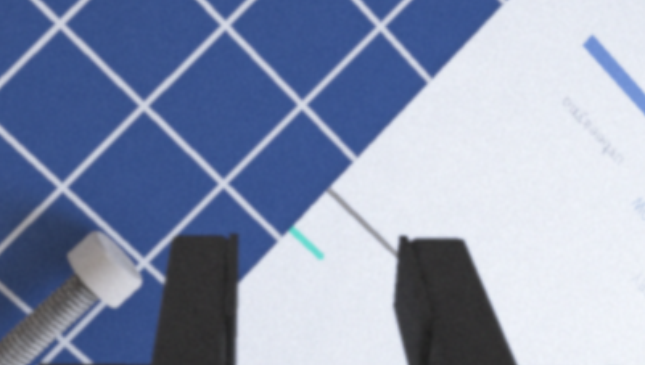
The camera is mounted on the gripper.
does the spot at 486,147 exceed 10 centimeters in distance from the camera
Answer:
yes
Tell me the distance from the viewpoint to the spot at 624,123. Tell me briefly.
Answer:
Estimated at 22.3 centimeters.
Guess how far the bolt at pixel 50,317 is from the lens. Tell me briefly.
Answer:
Roughly 18.8 centimeters.
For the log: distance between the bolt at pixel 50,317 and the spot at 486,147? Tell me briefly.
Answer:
Roughly 10.5 centimeters in a straight line.
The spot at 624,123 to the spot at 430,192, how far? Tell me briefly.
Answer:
Approximately 5.1 centimeters.
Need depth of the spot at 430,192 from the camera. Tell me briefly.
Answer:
About 21.4 centimeters.
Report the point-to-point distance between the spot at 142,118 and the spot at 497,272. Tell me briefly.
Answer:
approx 9.2 centimeters
